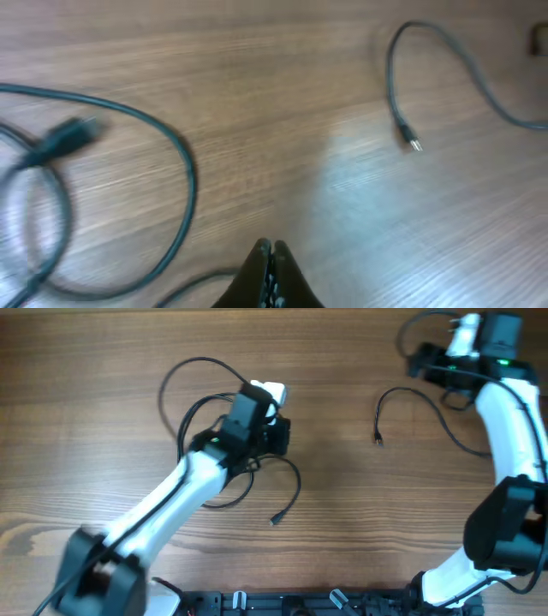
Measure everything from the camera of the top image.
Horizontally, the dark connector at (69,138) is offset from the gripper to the left.
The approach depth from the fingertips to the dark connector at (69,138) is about 10.7 centimetres.
